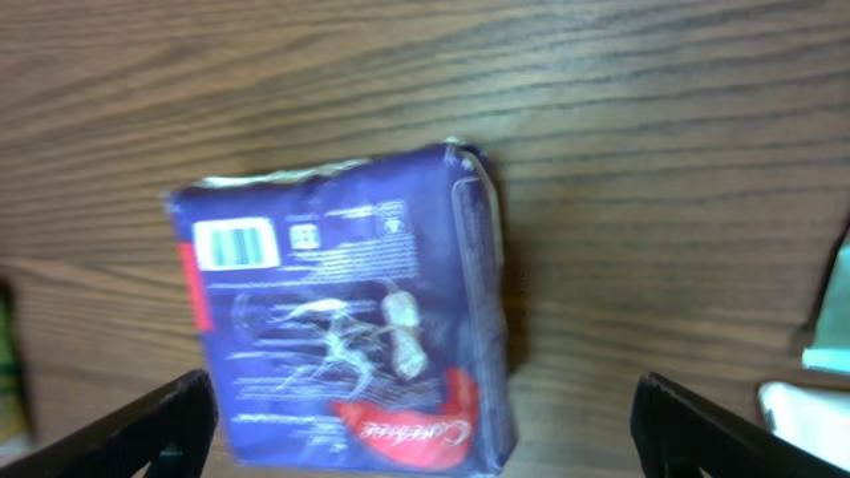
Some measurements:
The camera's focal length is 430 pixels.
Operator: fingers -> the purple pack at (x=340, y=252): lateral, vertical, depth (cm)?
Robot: 2.8 cm left; 0.4 cm up; 6.3 cm forward
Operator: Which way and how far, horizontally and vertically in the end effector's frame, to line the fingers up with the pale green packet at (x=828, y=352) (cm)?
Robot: 15.8 cm right; 3.9 cm down
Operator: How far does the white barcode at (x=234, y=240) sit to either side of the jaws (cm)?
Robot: 7.0 cm left
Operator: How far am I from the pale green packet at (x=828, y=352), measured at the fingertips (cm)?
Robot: around 17.5 cm
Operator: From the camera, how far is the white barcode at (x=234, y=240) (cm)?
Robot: around 16.0 cm
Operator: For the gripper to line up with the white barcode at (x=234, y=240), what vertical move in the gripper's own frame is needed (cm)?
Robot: 0.3 cm up
